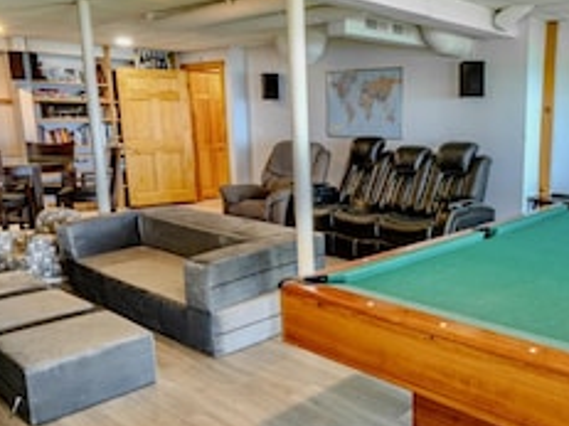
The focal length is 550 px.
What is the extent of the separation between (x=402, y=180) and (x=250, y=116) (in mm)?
3440

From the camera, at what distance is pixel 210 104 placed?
9281 mm

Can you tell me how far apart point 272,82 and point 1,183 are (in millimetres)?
3379

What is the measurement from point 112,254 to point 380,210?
236cm

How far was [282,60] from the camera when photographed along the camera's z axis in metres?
7.69

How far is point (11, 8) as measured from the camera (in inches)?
243

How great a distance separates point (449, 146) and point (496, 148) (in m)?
0.48

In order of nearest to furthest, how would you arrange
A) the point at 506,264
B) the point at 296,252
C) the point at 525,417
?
the point at 525,417 < the point at 506,264 < the point at 296,252

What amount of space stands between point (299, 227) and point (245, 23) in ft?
9.70

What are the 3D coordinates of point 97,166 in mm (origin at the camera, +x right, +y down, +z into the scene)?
(-1475, -412, 5634)

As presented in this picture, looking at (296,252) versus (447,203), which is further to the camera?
(447,203)

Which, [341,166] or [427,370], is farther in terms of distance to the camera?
[341,166]

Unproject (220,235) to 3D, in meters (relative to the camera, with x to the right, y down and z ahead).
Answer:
(-0.34, 0.16, 4.13)

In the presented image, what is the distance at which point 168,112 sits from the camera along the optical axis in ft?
29.5

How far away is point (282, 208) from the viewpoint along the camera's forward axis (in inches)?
209

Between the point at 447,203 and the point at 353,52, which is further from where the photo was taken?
the point at 353,52

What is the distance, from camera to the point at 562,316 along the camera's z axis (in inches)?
65.5

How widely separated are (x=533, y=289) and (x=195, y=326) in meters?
2.21

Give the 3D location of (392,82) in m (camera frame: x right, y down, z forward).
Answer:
(1.31, -1.50, 6.20)

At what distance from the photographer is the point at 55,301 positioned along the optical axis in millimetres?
3762

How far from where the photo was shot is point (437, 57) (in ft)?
18.6

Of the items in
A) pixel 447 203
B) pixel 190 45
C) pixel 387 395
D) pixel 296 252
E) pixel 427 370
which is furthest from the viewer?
pixel 190 45

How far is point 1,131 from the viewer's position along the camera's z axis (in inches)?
346
